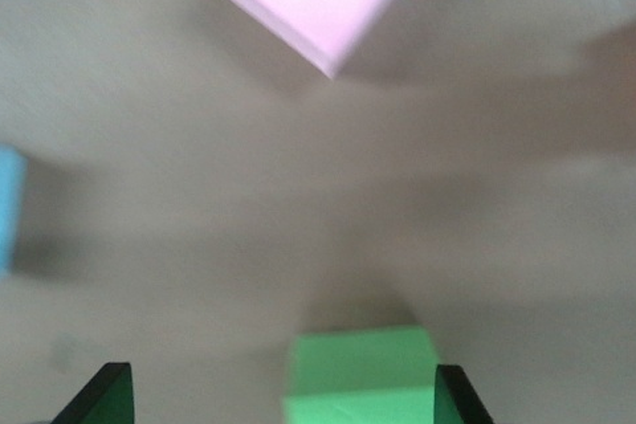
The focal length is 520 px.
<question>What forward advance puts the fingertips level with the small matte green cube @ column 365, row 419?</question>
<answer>2.5 cm</answer>
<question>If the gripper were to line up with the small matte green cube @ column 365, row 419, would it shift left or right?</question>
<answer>Right</answer>
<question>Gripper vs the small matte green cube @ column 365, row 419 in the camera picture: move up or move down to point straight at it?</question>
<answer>Down</answer>
